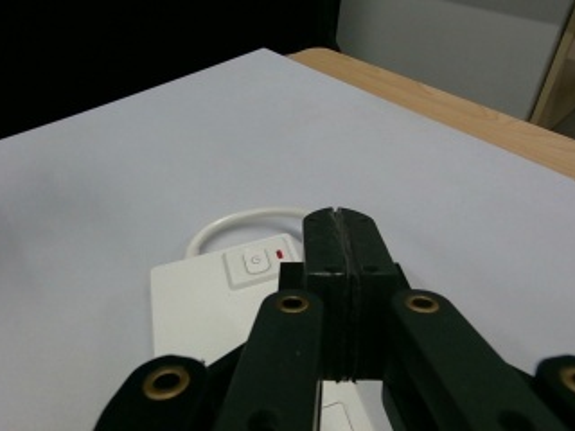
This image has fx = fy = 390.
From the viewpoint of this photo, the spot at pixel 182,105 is 0.423m away.
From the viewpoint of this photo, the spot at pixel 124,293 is 0.244m away.
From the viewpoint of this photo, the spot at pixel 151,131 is 0.385m away.
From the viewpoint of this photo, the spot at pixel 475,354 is 0.056m away.
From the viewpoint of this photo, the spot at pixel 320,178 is 0.313m away.
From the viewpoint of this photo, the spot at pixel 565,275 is 0.228m away.
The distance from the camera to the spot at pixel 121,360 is 0.211m.
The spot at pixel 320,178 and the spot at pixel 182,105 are 0.199m apart.
